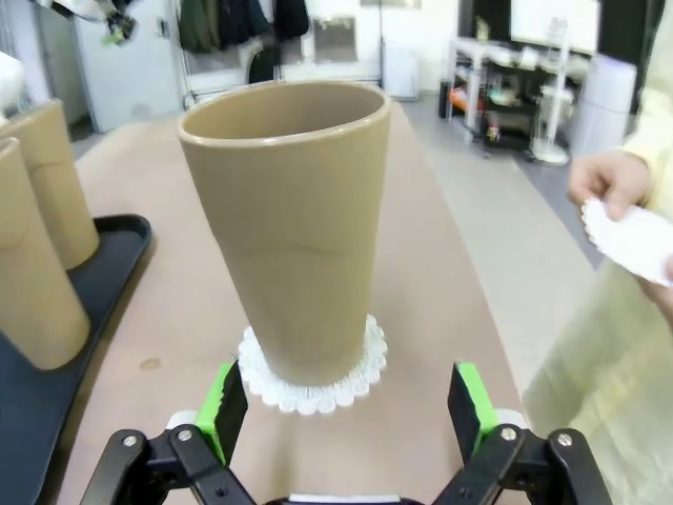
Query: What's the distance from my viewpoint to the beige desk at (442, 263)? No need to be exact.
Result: roughly 30cm
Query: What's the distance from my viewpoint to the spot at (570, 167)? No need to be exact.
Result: roughly 232cm
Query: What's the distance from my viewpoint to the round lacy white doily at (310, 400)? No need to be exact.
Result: roughly 22cm
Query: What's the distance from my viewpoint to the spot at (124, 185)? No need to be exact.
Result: roughly 46cm
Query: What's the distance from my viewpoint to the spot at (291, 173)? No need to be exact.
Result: roughly 12cm
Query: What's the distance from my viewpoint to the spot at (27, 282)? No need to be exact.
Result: roughly 19cm
